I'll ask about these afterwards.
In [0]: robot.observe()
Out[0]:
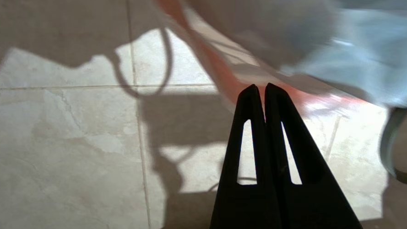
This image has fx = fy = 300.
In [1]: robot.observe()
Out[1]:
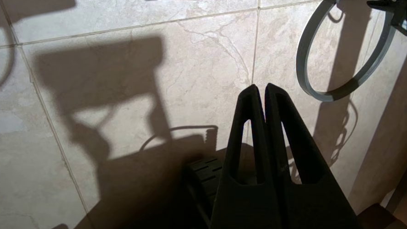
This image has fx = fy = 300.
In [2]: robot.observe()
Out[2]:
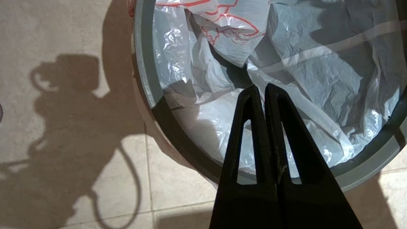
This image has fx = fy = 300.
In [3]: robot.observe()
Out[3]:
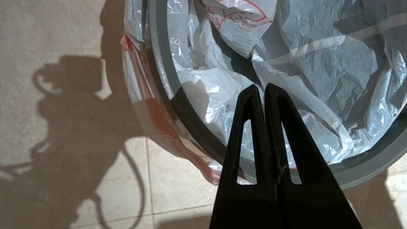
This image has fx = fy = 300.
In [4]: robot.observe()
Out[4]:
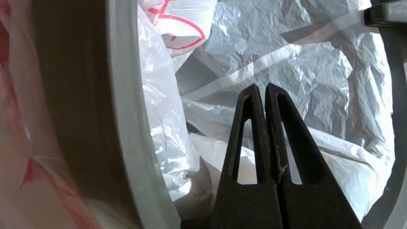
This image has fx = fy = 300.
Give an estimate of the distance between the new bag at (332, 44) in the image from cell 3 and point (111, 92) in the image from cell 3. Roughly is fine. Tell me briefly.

About 34 cm, straight-line.

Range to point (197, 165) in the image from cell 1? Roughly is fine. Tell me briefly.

Close to 50 cm.

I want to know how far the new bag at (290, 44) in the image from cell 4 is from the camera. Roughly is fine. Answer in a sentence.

The camera is 23 cm from the new bag at (290, 44) in the image from cell 4.

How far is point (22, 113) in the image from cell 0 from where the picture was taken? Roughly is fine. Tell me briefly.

Approximately 41 cm.

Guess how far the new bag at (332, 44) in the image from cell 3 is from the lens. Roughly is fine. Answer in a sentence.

I'd say 29 cm.

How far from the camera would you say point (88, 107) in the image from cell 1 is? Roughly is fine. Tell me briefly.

Estimated at 41 cm.

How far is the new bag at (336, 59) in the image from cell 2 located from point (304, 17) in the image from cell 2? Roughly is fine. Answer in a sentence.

It comes to 6 cm.

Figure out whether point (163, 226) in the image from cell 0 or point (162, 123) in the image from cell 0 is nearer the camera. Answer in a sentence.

Pretty sure it's point (162, 123) in the image from cell 0.

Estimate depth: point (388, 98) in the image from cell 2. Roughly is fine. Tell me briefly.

Maybe 25 cm.

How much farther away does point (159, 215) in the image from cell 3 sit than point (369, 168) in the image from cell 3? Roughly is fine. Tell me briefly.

29 cm, approximately.

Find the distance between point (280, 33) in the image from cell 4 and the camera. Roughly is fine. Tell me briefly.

About 23 cm.

